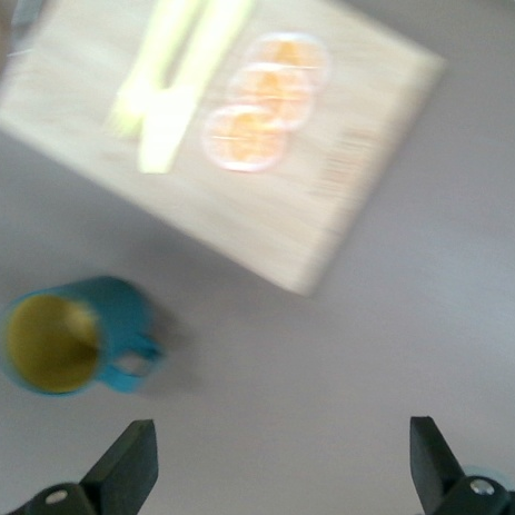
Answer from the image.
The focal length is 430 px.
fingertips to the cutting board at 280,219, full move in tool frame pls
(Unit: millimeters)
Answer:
It's 15 millimeters left, 77 millimeters up and 234 millimeters forward.
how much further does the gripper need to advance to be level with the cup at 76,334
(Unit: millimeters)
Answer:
Around 235 millimeters forward.
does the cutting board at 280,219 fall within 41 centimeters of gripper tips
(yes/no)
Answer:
Yes.
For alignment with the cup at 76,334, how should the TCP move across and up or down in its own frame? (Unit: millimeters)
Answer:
To line the gripper up with the cup at 76,334 in its own frame, it should move 207 millimeters left and 28 millimeters down.
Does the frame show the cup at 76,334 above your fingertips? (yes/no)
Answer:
Yes.
